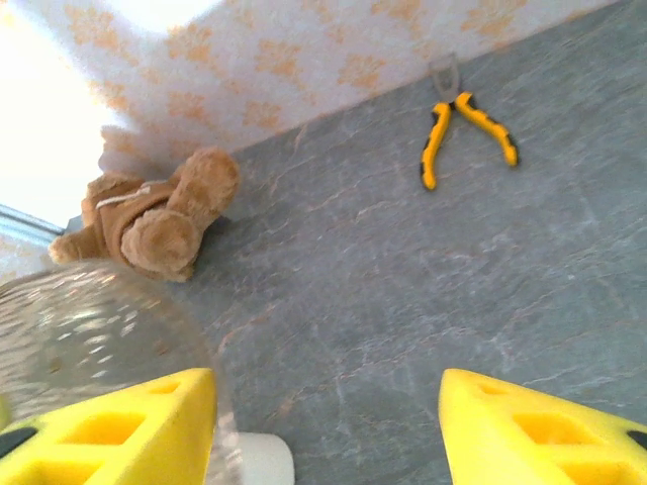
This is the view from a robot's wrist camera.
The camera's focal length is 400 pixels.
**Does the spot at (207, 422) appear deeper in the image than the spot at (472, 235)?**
no

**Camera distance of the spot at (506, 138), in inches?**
about 13.9 inches

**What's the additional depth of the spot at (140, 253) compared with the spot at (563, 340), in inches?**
about 4.3 inches

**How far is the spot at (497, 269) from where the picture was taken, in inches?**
about 13.0 inches

